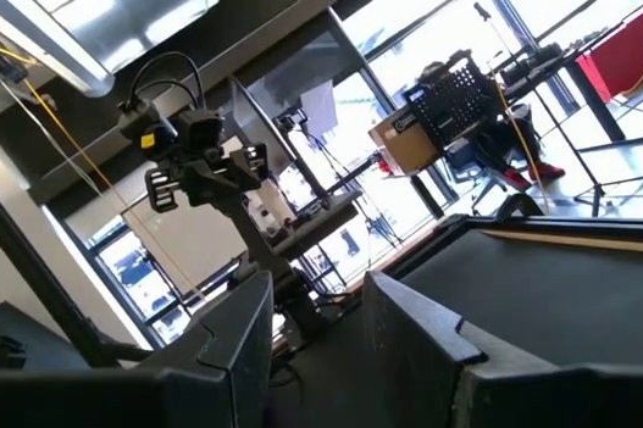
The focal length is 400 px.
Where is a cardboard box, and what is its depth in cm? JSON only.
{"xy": [398, 134], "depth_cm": 239.1}
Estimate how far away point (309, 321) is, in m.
0.76
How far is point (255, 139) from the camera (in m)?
1.52
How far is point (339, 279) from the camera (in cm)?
367.7
